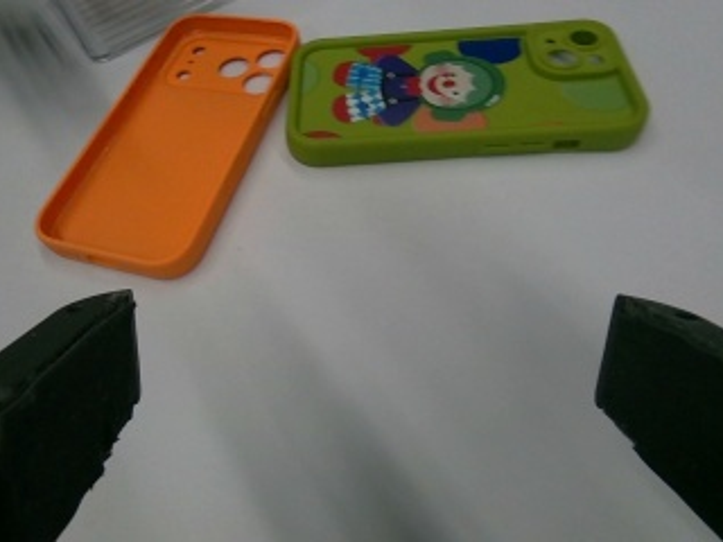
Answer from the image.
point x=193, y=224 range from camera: 20 centimetres
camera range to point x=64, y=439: 6 centimetres
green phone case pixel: x=466, y=91
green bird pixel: not in view
